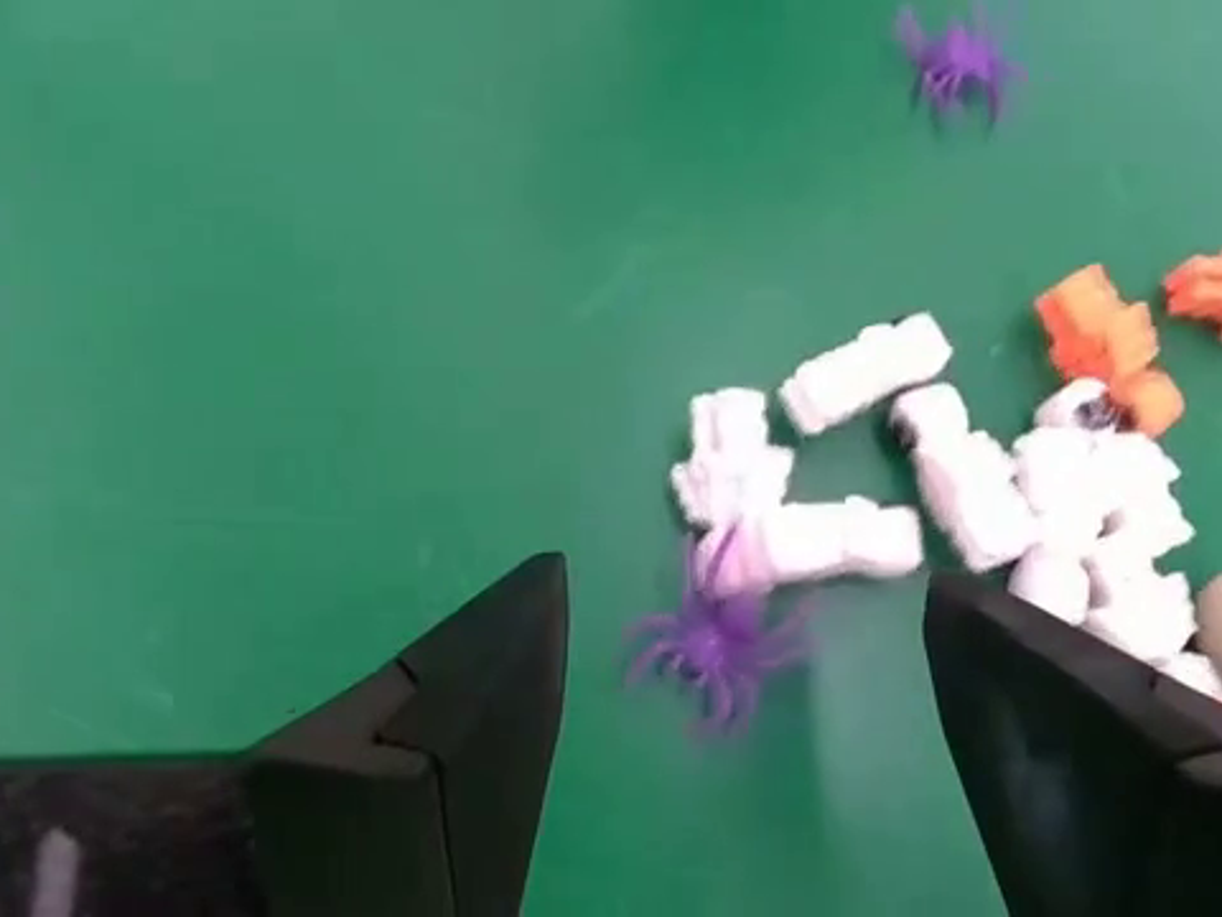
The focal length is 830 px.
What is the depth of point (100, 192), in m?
0.166
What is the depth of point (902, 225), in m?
0.185
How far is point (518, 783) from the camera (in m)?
0.083
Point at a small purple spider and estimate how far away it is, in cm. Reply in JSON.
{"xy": [958, 62], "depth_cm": 20.4}
